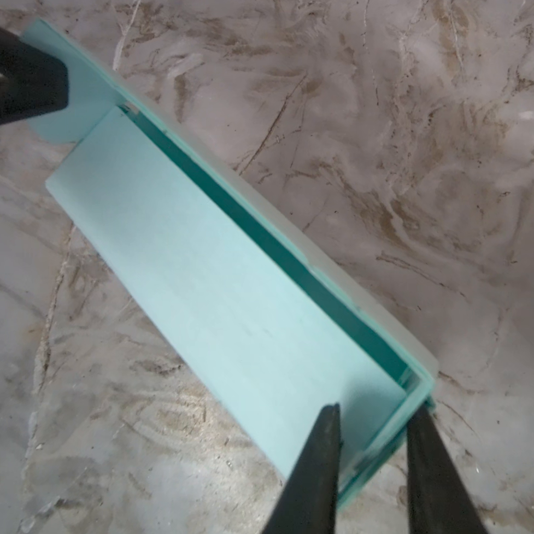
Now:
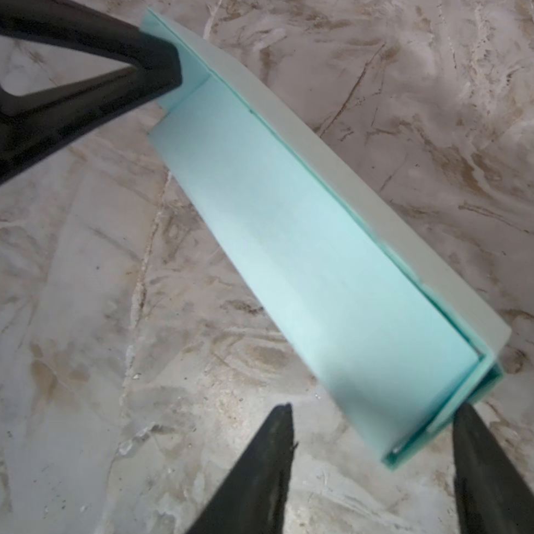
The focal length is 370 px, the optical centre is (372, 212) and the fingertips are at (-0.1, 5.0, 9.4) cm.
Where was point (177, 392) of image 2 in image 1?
[84, 463]
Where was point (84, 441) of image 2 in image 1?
out of view
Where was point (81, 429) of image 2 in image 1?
out of view
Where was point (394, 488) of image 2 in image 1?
out of view
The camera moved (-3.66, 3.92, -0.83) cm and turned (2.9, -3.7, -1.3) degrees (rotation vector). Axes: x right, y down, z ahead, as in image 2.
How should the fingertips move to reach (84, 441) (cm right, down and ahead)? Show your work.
Match in image 1: out of view, so can't triangulate
Depth: about 22.3 cm
Right of the camera: about -17.4 cm
Down from the camera: about 13.0 cm
Offset = (right, down, depth) - fingertips = (-17.4, 13.0, 22.3) - (-0.1, 5.0, 9.4) = (-17.3, 8.0, 12.9) cm
Would closing now pinch that exact spot? no
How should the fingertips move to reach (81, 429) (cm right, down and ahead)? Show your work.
Match in image 1: out of view, so can't triangulate
Depth: about 22.6 cm
Right of the camera: about -17.8 cm
Down from the camera: about 12.4 cm
Offset = (right, down, depth) - fingertips = (-17.8, 12.4, 22.6) - (-0.1, 5.0, 9.4) = (-17.7, 7.4, 13.2) cm
Would closing now pinch that exact spot? no
